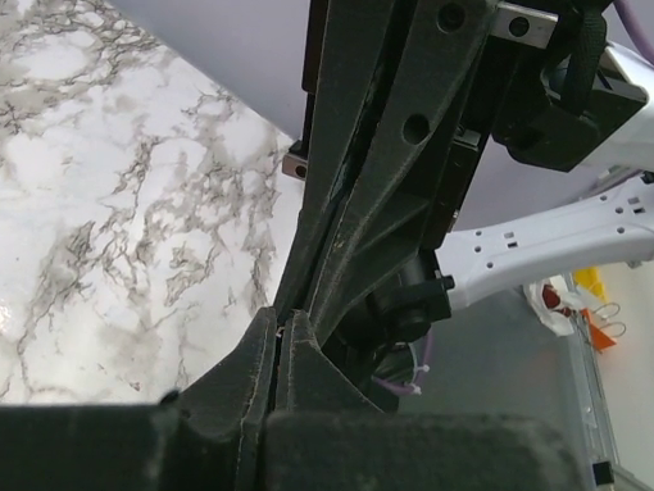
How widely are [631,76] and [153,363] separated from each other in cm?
39.0

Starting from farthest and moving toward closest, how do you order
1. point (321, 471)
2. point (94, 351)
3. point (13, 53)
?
point (13, 53) > point (94, 351) > point (321, 471)

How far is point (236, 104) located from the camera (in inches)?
25.99

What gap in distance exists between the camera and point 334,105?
0.163 meters

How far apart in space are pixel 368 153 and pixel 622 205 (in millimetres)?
365

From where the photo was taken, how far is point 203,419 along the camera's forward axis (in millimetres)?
70

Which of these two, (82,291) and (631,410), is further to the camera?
(631,410)

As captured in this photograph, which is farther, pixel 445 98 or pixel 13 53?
pixel 13 53

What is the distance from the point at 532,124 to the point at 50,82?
45.5cm

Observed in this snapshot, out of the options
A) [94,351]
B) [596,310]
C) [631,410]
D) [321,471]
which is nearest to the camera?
[321,471]

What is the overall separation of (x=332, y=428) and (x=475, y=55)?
0.142m

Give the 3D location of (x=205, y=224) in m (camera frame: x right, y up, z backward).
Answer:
(-0.127, 0.021, -0.521)

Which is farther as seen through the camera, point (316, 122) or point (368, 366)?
point (368, 366)

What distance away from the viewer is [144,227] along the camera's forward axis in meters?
0.472

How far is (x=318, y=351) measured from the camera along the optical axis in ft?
0.355

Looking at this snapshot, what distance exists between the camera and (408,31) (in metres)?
0.156

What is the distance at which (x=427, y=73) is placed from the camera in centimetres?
15.3

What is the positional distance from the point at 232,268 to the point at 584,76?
1.185 ft

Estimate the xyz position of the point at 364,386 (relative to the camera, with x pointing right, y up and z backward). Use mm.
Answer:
(40, -151, -535)

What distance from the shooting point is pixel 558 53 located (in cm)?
24.6

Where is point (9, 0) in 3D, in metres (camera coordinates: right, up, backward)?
(-0.330, 0.255, -0.510)

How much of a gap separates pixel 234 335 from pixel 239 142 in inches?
10.29

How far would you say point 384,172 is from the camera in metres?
0.158
